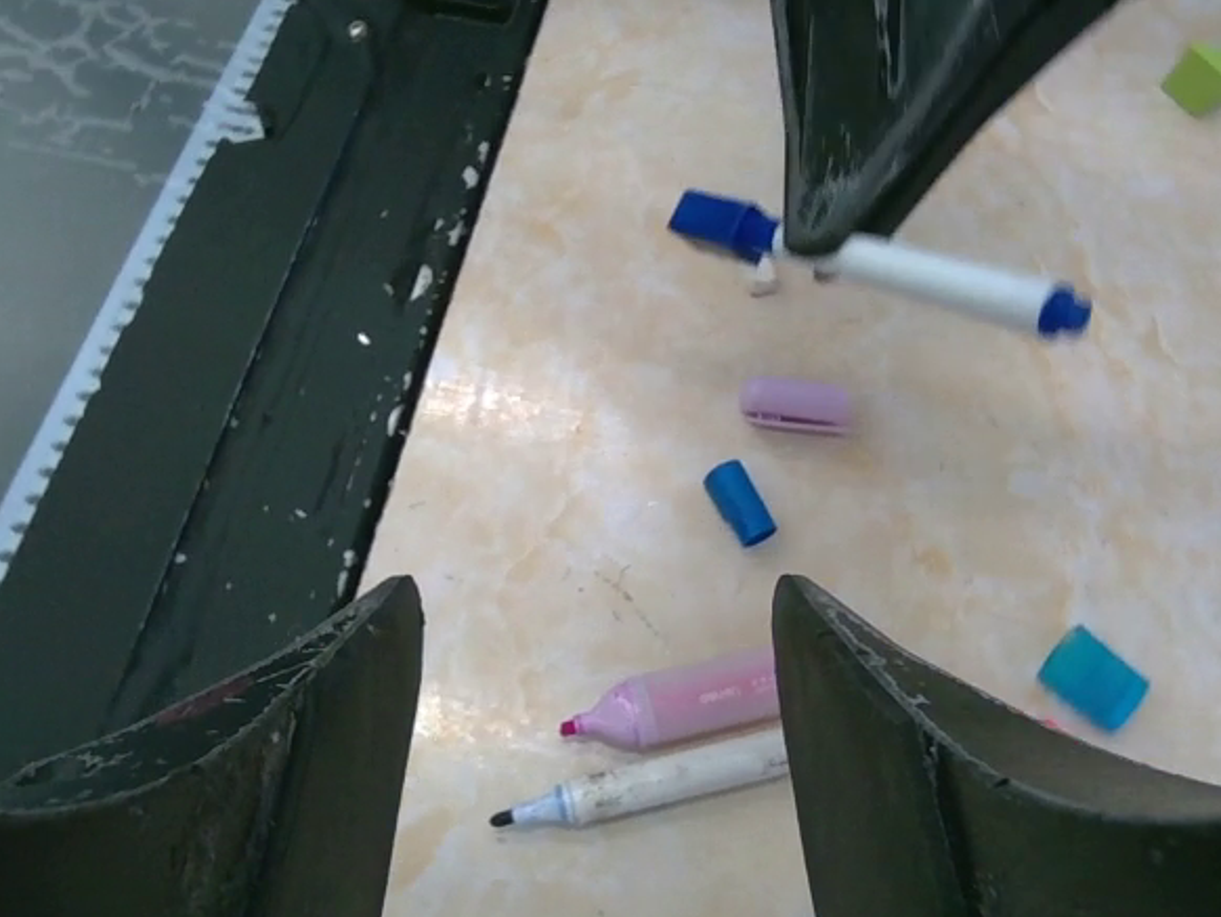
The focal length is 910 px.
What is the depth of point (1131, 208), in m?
0.431
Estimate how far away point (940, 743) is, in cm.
8.4
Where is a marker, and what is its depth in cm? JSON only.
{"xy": [1024, 303], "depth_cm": 15.8}
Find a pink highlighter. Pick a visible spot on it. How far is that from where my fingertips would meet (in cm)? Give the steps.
Where the fingertips would meet: at (597, 608), depth ≈ 14.9 cm
Pink highlighter: at (684, 701), depth ≈ 30.5 cm
Ahead = object depth − fingertip depth = 30.5 − 14.9 = 15.6 cm
Right of the fingertips ≈ 2.5 cm
Down from the fingertips ≈ 5.3 cm
Total distance = √(ahead² + right² + down²) = √(15.6² + 2.5² + 5.3²) = 16.7 cm
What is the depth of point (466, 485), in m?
0.347
